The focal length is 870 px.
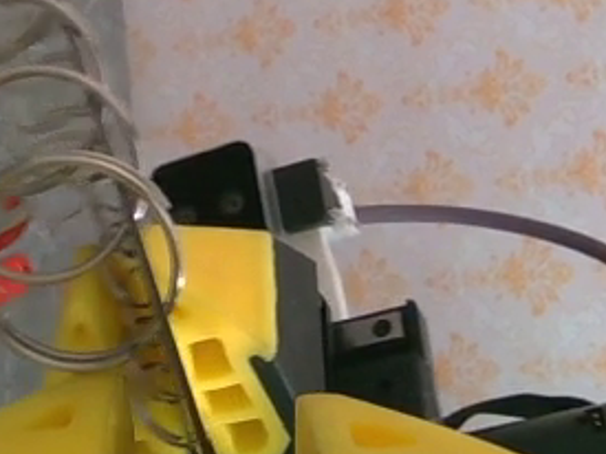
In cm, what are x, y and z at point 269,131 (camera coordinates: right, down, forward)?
(-2.8, -8.0, 72.0)

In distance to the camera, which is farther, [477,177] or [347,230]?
[477,177]

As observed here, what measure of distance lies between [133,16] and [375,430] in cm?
70.0

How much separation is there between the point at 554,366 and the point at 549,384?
0.014 metres

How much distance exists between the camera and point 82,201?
566 mm

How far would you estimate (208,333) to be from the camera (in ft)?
0.636

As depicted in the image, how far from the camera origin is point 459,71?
0.686 metres

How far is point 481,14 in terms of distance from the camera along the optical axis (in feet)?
2.232

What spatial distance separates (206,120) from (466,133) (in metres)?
0.213

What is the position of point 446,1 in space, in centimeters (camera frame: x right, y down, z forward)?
(11.3, -17.9, 68.5)

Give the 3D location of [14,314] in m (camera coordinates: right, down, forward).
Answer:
(-0.159, 0.048, 0.473)

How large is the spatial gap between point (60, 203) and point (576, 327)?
0.393 m

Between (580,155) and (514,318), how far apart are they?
0.437 feet

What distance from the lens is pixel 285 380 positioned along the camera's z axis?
20.0 centimetres

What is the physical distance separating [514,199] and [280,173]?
16.58 inches

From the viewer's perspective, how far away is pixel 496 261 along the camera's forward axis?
691mm

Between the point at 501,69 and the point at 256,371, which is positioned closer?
the point at 256,371

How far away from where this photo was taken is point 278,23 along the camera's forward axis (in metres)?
0.712

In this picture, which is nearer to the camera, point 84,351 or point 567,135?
point 84,351

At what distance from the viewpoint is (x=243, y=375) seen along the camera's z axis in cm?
19.7

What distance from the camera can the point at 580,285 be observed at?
68.1 centimetres

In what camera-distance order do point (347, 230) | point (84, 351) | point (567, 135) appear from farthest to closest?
point (567, 135) → point (347, 230) → point (84, 351)

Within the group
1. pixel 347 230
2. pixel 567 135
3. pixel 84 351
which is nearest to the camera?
pixel 84 351
